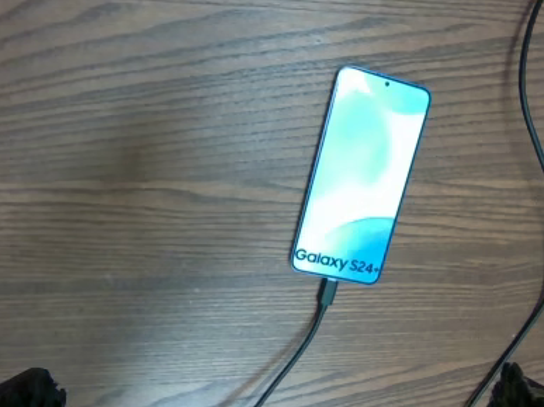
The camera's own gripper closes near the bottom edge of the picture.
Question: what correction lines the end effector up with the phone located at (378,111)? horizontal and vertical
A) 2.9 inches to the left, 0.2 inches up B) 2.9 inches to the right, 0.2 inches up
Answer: B)

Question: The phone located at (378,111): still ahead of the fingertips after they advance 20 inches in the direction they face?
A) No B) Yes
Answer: A)

